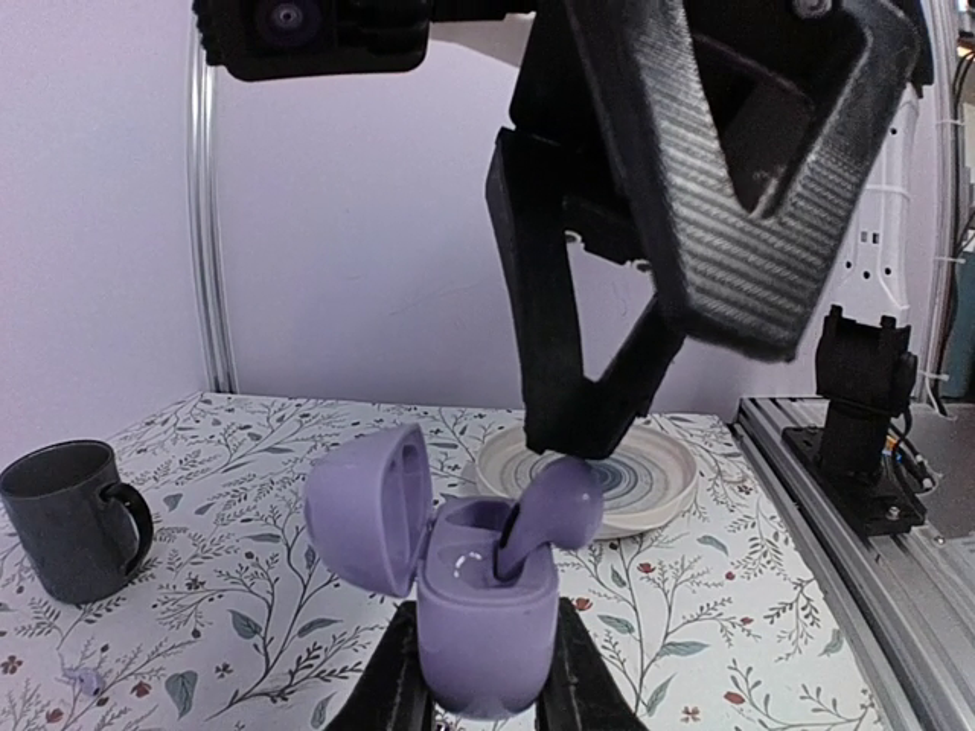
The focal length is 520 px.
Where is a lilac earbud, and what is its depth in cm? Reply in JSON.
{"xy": [559, 509], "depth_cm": 7.6}
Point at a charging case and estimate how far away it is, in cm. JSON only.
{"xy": [377, 532], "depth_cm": 6.6}
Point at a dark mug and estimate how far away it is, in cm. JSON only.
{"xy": [83, 524], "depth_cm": 24.1}
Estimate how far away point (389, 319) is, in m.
0.656
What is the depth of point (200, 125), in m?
0.618
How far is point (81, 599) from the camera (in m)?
0.245
